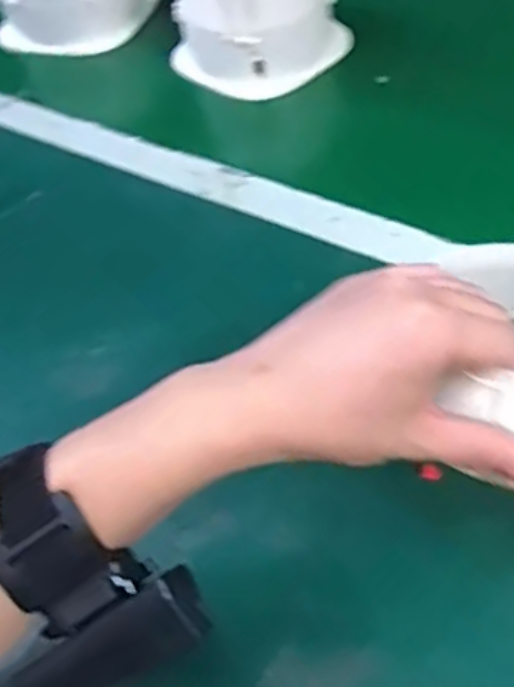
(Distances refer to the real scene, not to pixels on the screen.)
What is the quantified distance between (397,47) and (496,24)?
8.9 centimetres

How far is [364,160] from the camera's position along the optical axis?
2.352 feet

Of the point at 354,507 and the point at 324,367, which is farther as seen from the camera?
the point at 354,507

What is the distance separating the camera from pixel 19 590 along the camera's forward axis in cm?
31.6

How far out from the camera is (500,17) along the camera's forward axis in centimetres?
66.7

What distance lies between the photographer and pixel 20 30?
75.6 centimetres

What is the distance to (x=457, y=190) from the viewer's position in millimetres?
725

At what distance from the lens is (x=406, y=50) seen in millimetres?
672

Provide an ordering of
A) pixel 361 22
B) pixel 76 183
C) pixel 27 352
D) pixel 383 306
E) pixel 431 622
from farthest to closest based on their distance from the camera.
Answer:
pixel 361 22
pixel 76 183
pixel 27 352
pixel 431 622
pixel 383 306

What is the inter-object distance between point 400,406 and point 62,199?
376 mm

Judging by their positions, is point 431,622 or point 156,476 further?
point 431,622

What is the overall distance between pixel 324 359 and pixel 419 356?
0.116 ft

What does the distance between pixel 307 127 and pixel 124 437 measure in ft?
1.481

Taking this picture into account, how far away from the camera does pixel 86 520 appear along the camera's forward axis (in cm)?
31.6

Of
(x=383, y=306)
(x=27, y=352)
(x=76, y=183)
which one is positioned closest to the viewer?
(x=383, y=306)

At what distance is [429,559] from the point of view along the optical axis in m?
0.399

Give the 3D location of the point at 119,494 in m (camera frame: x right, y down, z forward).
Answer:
(-0.049, 0.054, 0.315)

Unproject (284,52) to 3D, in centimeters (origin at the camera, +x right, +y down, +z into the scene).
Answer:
(2.3, -23.9, 65.7)

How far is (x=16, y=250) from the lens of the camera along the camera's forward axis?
595 mm

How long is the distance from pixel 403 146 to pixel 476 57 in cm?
9.8

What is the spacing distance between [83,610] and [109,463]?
6.2cm

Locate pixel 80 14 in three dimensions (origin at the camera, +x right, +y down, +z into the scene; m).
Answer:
(-0.155, -0.290, 0.719)
